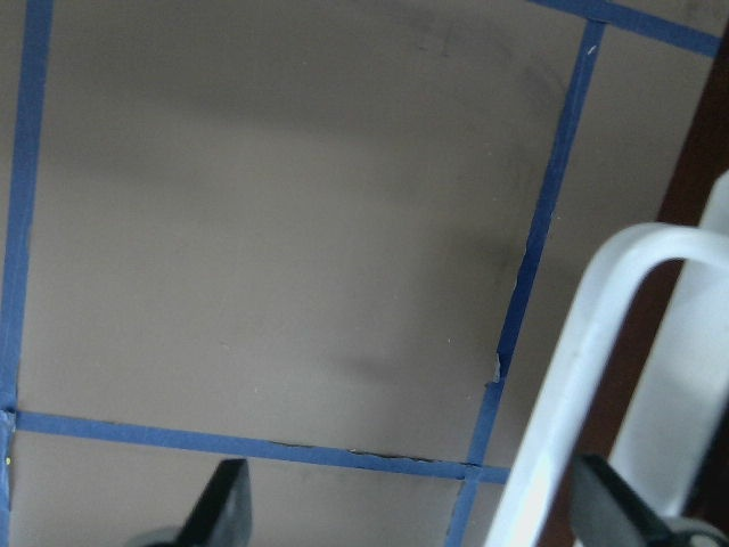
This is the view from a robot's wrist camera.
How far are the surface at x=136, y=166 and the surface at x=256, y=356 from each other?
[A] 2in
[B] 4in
B
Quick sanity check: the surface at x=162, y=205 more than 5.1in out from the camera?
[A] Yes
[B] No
A
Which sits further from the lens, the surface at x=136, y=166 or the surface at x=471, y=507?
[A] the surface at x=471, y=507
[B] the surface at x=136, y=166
A
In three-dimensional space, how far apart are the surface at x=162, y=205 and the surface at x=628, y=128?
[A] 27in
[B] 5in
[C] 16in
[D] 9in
D
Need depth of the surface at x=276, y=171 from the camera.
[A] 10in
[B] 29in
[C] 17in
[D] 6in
A
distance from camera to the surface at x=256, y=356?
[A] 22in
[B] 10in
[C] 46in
B
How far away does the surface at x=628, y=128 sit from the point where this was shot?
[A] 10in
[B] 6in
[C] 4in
A
